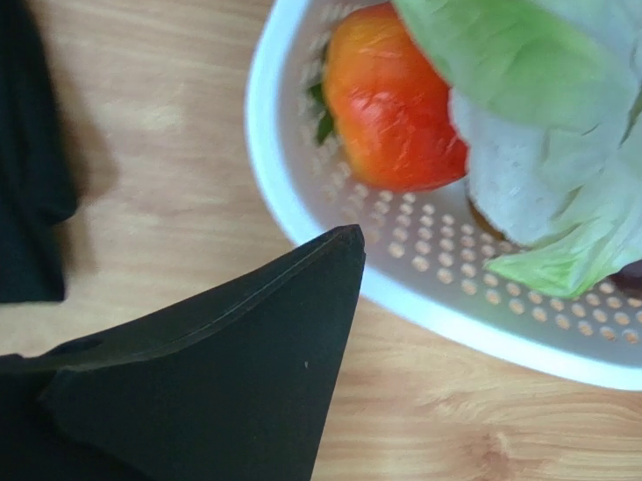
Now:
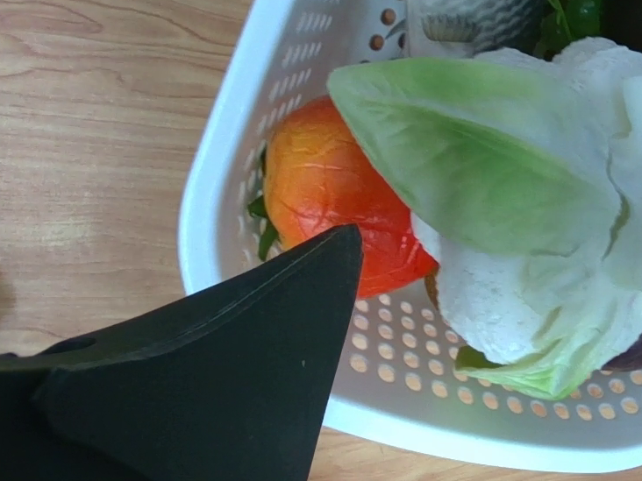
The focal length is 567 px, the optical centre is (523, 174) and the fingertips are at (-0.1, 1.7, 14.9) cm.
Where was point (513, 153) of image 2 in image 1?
[537, 21]
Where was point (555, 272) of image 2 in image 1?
[573, 150]
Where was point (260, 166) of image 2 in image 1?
[322, 55]
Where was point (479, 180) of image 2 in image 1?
[506, 47]
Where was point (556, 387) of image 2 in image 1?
[574, 283]
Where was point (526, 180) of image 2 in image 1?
[549, 49]
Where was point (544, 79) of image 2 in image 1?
out of view
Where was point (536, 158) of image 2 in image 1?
[559, 27]
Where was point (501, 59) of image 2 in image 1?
out of view
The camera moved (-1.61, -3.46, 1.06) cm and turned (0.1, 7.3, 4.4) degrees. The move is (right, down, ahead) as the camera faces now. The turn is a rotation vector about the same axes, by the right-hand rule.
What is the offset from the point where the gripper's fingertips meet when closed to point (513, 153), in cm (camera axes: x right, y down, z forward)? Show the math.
Same point in image 1: (537, 21)
Lens distortion: small
Corrected for the turn = (537, 21) rotated by (-0.1, -7.3, -4.4) degrees = (453, 23)
Disparity in y = 23 - 153 = -130 px
Pixels from centre = 23 - 174 = -151 px
Depth = (focal length * move down - pixels from centre * move ahead) / disparity = (567 * (-3.46) - (-151) * 1.06) / (-130) = (-1961.82 - (-160.06)) / (-130) = -1801.76 / (-130) = 13.9 cm
Right of the camera = (x - centre x) * depth / focal length = (513 - 523) * 13.9 / 567 = -0.2 cm
Down from the camera = (y - centre y) * depth / focal length = (153 - 174) * 13.9 / 567 = -0.5 cm
From the fingertips = (right, down, depth) - fingertips = (-0.2, -0.5, 13.9) - (-0.1, 1.7, 14.9) = (-0.1, -2.2, -1.0) cm
Would closing now pinch that exact spot? no
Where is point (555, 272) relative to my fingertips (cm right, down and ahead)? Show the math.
Same point in image 1: (573, 150)
Lens distortion: small
Corrected for the turn = (573, 150) rotated by (-0.1, -7.3, -4.4) degrees = (499, 150)
Disparity in y = 150 - 272 = -122 px
Pixels from centre = 150 - 174 = -24 px
Depth = (focal length * move down - pixels from centre * move ahead) / disparity = (567 * (-3.46) - (-24) * 1.06) / (-122) = (-1961.82 - (-25.44)) / (-122) = -1936.38 / (-122) = 15.9 cm
Right of the camera = (x - centre x) * depth / focal length = (555 - 523) * 15.9 / 567 = 0.9 cm
Down from the camera = (y - centre y) * depth / focal length = (272 - 174) * 15.9 / 567 = 2.7 cm
From the fingertips = (right, down, depth) - fingertips = (0.9, 2.7, 15.9) - (-0.1, 1.7, 14.9) = (1.0, 1.0, 1.0) cm
Would closing now pinch that exact spot? maybe
